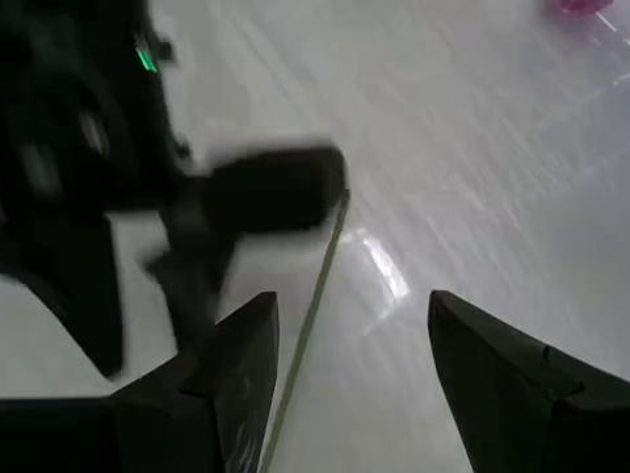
Query: Can you tell me which is farther away, pixel (360, 393) or pixel (264, 128)?
A: pixel (360, 393)
B: pixel (264, 128)
Result: B
Query: Which is the more distant of pixel (259, 271) and pixel (1, 112)?
A: pixel (259, 271)
B: pixel (1, 112)
Result: A
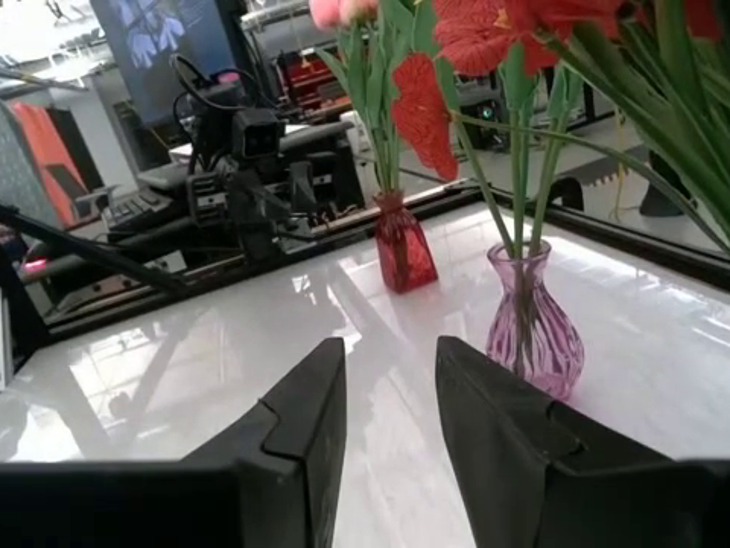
Query: Can you tell me which is farther away, pixel (87, 89) or pixel (583, 343)?
A: pixel (583, 343)
B: pixel (87, 89)
Result: B
Query: Which is the more distant of pixel (253, 445) and pixel (63, 54)?
A: pixel (63, 54)
B: pixel (253, 445)
Result: A
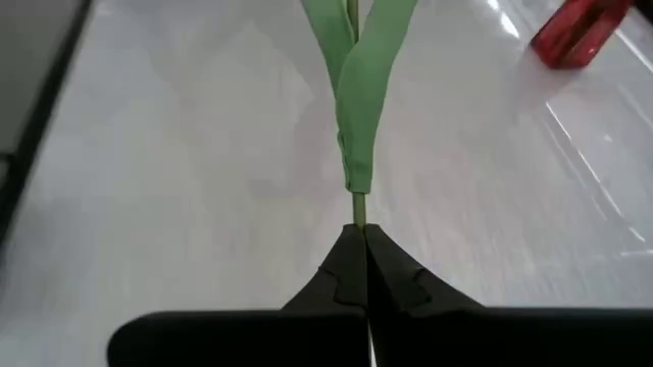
Query: Can you tell me which is farther away, pixel (51, 46) or pixel (230, 197)?
A: pixel (51, 46)
B: pixel (230, 197)
Result: A
Query: Which is the more distant of pixel (39, 114) and pixel (20, 268)?
A: pixel (20, 268)
B: pixel (39, 114)
Result: B
